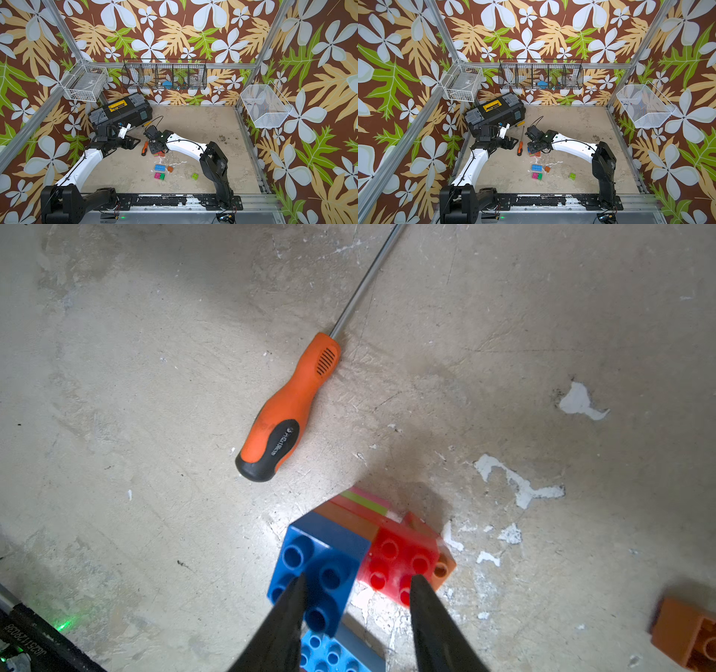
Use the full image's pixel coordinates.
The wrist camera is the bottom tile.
Along the tool axis, the red brick at (x=399, y=561) sits beyond the tool tip by 2.9cm.
To aim the arm at the blue brick at (x=321, y=561), jog it 1.4cm left and 0.9cm up.
The red brick at (x=399, y=561) is positioned to the gripper's right.
